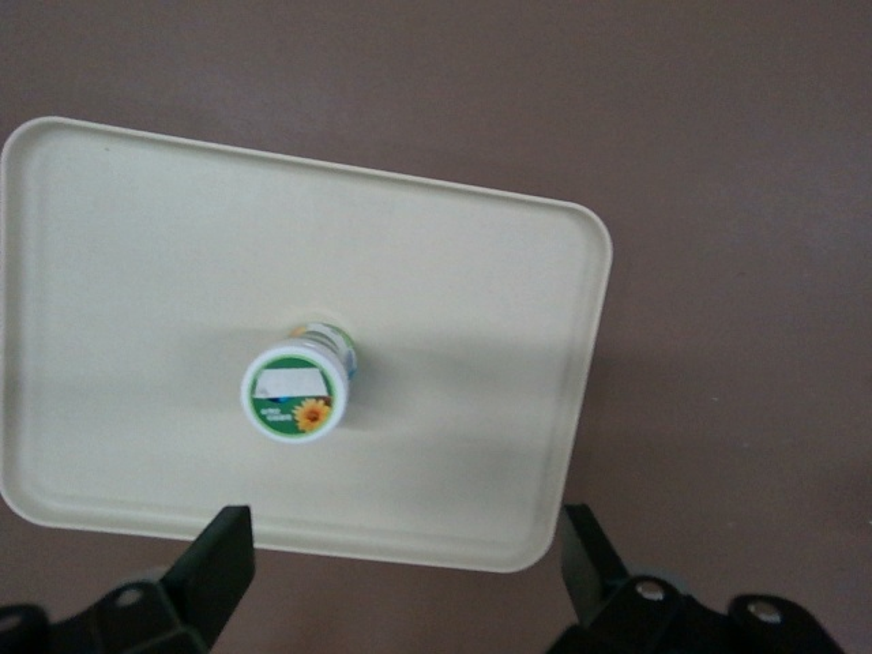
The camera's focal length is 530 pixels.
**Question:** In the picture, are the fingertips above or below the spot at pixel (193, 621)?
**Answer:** Above.

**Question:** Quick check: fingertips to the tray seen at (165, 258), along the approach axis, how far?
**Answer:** ~196 mm.

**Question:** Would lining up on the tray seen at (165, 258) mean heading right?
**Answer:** No.

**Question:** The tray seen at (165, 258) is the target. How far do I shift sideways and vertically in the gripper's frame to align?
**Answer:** Left: 172 mm, up: 74 mm.

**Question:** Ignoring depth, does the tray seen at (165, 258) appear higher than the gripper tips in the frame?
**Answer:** Yes.

